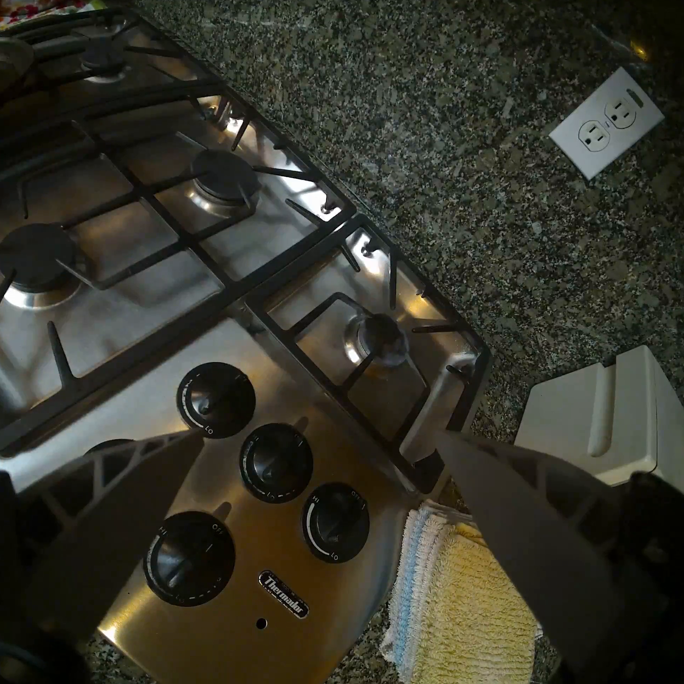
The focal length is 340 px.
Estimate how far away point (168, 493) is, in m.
0.09
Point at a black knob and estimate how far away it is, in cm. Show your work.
Location: (275, 460)
Edges: (276, 423), (276, 503)
Apparent span = 503 - 423 = 80 px
True span ≈ 6.8 cm
Distance from the camera = focal length · true span / apparent span = 340 · 6.8 / 80 = 28.9 cm
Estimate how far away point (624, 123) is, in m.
0.28
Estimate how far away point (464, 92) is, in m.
0.36
